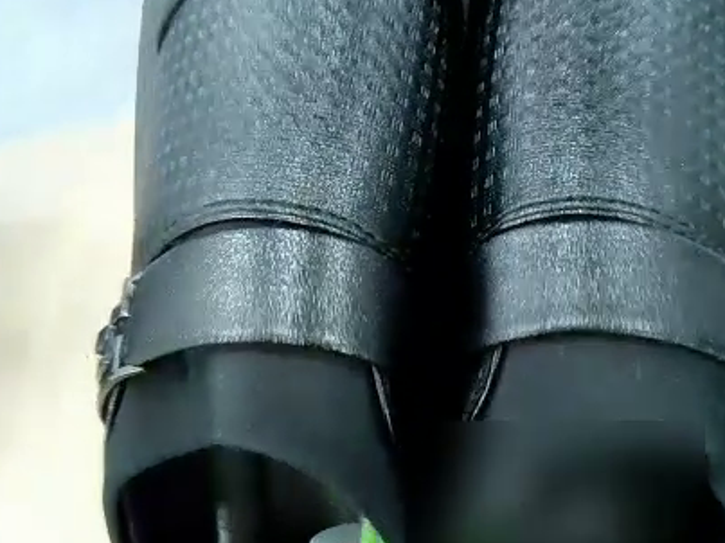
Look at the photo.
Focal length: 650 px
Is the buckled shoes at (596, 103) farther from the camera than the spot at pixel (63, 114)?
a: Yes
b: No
b

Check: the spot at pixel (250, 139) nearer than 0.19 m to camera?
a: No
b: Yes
b

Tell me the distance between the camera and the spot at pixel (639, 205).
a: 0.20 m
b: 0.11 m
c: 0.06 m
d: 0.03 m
b

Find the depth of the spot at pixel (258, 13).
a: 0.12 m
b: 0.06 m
a

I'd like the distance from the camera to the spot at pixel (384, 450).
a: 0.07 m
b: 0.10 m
b

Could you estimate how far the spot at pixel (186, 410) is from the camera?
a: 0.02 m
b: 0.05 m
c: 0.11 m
c

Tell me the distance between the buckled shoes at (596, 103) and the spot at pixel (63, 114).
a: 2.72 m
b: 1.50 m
b

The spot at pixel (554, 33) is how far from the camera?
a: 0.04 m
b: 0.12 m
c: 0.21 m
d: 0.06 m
b

